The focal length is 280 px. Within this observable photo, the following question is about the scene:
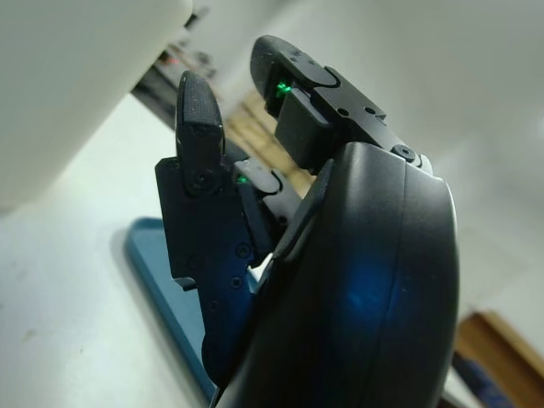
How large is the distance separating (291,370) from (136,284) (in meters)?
0.21

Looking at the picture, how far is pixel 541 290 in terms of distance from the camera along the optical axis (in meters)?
2.83

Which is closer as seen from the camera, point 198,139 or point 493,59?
point 198,139

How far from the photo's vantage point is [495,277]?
3.15 m

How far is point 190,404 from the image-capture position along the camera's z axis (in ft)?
0.63

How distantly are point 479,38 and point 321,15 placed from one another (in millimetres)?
1703

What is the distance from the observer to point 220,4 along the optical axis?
3.68 meters

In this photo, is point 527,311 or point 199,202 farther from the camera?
point 527,311

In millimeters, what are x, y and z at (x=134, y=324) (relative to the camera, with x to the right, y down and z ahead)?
(-102, 90, 200)

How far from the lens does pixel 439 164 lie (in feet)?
12.61

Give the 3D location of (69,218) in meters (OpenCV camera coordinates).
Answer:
(-0.164, 0.012, 0.215)

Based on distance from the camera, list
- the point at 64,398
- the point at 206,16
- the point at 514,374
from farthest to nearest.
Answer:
the point at 206,16
the point at 514,374
the point at 64,398

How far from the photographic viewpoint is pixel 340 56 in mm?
3502

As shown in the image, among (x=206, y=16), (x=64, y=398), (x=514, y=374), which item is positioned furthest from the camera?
(x=206, y=16)

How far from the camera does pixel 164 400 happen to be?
0.18 metres

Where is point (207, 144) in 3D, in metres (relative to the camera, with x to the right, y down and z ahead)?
(-0.020, -0.018, 0.083)

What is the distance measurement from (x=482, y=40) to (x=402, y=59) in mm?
1089

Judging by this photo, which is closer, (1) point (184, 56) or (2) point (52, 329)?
(2) point (52, 329)

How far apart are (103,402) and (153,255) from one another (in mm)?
134

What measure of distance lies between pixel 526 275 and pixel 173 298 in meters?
3.99

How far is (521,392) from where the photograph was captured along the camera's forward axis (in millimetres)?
2463

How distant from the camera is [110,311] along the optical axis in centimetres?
19.2

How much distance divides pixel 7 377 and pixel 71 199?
0.15 meters
